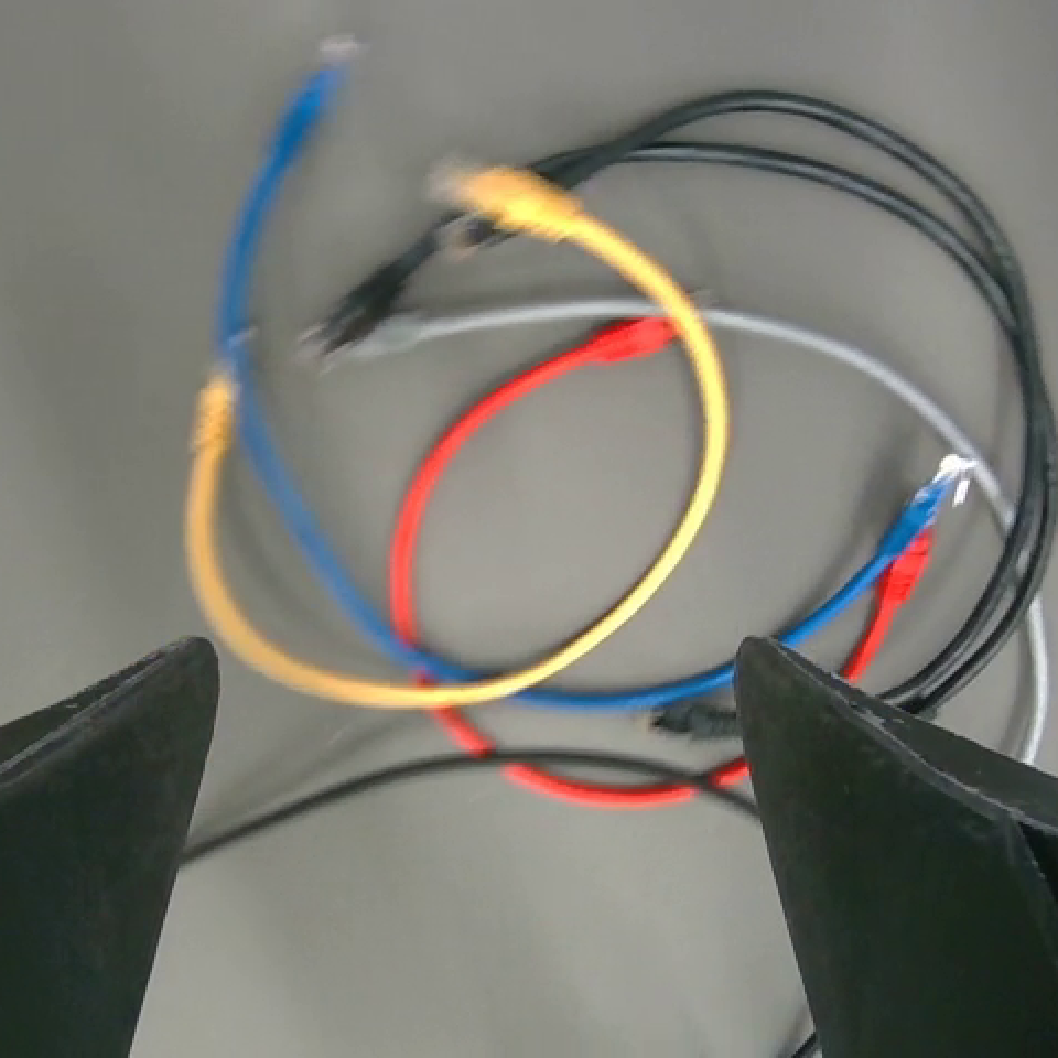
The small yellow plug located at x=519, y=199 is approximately 19 millimetres in width.
